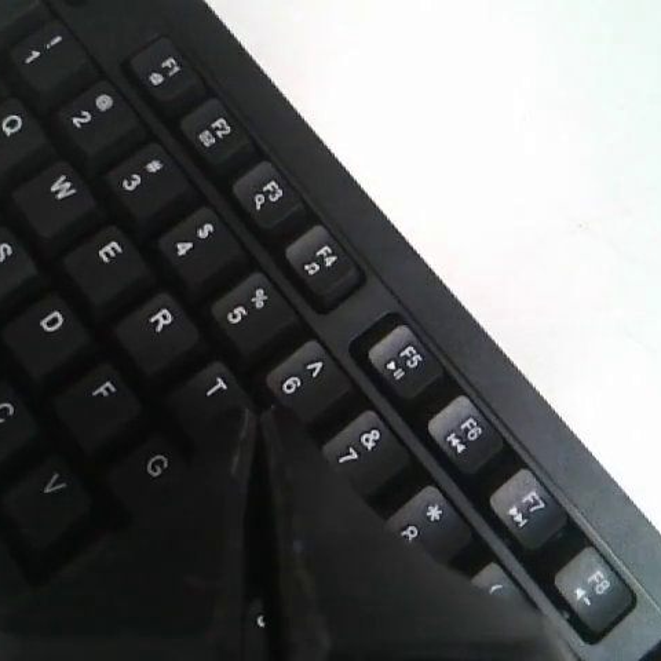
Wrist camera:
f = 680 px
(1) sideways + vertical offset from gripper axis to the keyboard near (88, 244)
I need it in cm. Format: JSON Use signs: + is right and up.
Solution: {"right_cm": -3.6, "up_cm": 3.3}
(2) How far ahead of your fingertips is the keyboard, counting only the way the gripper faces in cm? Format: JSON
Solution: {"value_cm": 4.4}
